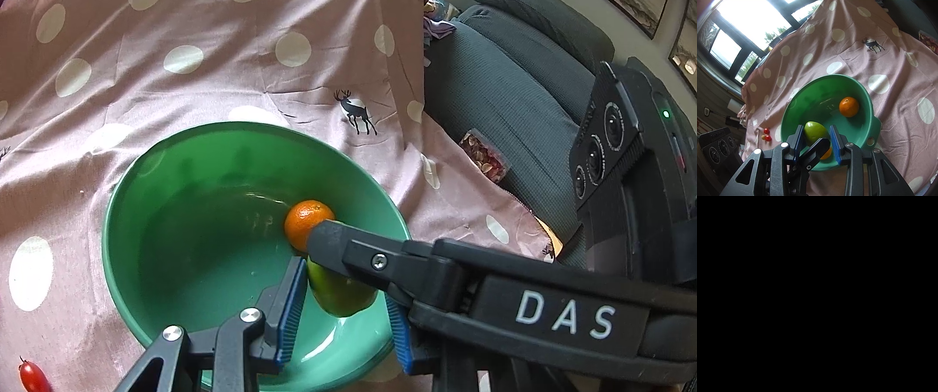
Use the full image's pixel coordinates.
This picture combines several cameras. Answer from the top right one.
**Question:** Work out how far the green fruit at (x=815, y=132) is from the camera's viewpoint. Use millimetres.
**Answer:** about 112mm

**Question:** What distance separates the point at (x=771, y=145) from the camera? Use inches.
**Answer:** about 13.1in

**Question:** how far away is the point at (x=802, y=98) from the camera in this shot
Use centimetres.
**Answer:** about 25.5cm

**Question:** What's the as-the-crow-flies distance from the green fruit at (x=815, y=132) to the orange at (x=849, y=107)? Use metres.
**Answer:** about 0.103m

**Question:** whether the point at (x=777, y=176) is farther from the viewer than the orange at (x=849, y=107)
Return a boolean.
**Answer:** false

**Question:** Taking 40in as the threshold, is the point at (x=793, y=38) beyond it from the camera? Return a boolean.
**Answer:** false

